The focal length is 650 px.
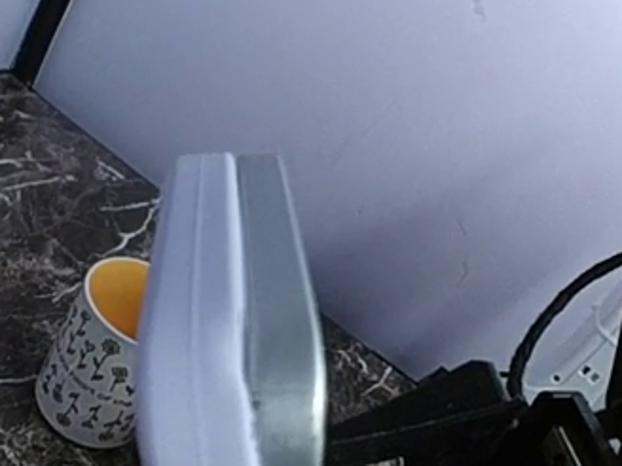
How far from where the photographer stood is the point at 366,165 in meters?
0.785

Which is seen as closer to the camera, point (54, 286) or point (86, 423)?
point (86, 423)

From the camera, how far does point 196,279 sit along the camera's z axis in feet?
0.230

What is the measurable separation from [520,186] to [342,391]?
30.9 cm

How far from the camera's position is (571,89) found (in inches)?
26.99

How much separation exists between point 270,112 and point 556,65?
0.353 meters

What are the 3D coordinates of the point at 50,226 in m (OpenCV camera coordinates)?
(-0.258, -0.005, 0.612)

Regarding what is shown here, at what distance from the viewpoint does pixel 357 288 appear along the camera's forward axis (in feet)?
2.737

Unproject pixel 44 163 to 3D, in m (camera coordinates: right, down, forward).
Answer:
(-0.301, -0.077, 0.691)

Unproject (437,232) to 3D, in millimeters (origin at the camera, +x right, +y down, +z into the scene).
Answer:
(153, 0, 782)

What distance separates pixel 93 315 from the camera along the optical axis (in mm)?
382

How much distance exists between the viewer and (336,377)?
0.685 m

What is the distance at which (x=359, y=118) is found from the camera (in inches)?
30.42

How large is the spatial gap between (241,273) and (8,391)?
0.433 meters

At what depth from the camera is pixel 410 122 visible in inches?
29.68

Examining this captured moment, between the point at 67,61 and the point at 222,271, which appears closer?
the point at 222,271

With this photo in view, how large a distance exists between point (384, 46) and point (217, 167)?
68.8 centimetres

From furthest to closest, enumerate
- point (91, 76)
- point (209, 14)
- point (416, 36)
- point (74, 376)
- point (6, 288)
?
point (91, 76), point (209, 14), point (416, 36), point (6, 288), point (74, 376)

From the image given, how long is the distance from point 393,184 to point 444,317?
0.590ft

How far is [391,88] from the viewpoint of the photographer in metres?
0.749

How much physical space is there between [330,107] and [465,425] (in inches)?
25.36

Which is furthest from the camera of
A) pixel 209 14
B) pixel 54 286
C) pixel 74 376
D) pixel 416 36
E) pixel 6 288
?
pixel 209 14

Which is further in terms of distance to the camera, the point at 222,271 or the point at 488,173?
the point at 488,173
